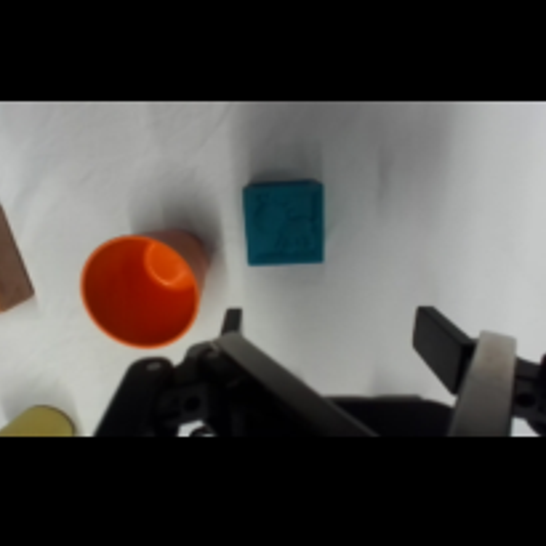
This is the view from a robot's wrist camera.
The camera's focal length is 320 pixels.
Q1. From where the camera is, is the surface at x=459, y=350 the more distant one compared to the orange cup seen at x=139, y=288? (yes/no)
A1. no

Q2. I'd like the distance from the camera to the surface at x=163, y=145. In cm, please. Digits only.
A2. 25.1

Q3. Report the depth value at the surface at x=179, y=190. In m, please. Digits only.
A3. 0.260

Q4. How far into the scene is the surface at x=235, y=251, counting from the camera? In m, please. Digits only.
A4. 0.274

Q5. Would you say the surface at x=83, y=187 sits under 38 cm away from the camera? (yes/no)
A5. yes

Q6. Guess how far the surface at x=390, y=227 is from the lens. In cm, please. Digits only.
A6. 26.7

